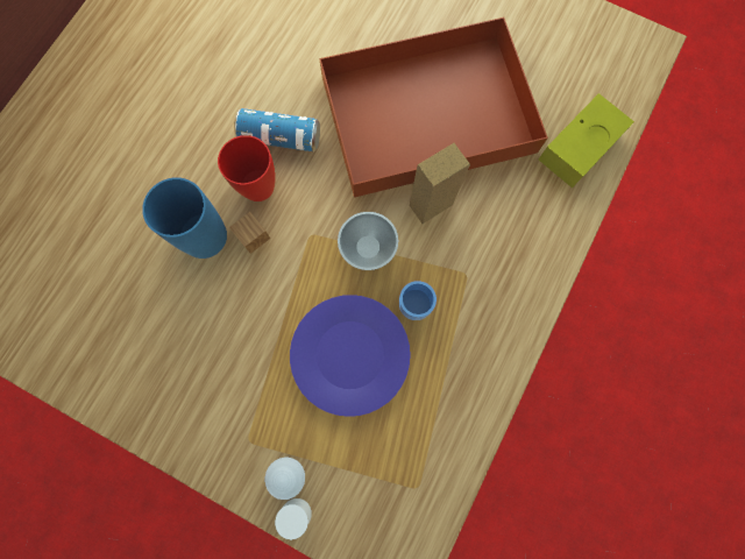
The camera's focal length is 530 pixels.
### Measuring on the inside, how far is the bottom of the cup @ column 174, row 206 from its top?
0.129 m

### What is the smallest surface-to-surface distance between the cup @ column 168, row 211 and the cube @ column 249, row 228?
0.010 m

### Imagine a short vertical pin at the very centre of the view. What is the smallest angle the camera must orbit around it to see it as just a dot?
13°

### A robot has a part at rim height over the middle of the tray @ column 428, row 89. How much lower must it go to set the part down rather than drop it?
0.051 m

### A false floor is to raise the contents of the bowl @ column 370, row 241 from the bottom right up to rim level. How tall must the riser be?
0.035 m

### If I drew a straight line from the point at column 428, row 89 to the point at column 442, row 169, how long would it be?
0.271 m

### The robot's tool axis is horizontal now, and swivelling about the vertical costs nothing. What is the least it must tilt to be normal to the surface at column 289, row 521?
90°

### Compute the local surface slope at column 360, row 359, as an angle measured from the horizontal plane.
0°

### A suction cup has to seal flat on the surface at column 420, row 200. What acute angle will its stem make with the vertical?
90°

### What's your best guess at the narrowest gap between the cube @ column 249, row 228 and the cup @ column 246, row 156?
0.023 m

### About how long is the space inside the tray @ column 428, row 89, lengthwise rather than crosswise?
0.318 m

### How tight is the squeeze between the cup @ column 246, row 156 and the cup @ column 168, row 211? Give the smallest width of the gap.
0.039 m

